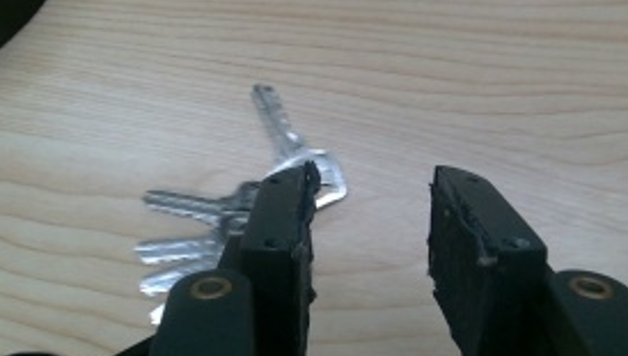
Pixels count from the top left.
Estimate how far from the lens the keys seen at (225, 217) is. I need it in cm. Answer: 16.9
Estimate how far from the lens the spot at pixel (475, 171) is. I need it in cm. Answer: 16.3
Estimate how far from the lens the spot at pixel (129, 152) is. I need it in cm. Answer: 18.2
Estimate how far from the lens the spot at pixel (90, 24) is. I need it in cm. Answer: 20.1
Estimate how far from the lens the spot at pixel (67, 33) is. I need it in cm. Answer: 20.1
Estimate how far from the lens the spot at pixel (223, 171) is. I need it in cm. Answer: 17.5
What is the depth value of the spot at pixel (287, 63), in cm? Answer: 18.4
